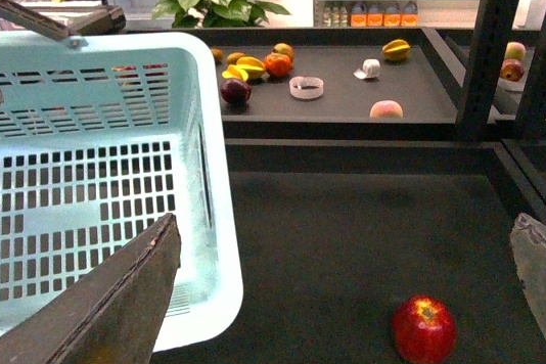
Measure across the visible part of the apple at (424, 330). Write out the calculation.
Physical span ≈ 7.6 cm
Edges: (392, 330), (455, 330)
Span in the image = 455 − 392 = 63 px
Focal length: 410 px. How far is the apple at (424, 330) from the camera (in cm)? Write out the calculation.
Distance from the camera = focal length × physical span / span in the image = 410 × 7.6 / 63 = 49.5 cm
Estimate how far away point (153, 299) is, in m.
0.09
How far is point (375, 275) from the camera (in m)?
0.63
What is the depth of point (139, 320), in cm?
8.0
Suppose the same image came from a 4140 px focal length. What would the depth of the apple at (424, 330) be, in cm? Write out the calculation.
Distance from the camera = focal length × physical span / span in the image = 4140 × 7.6 / 63 = 499.4 cm
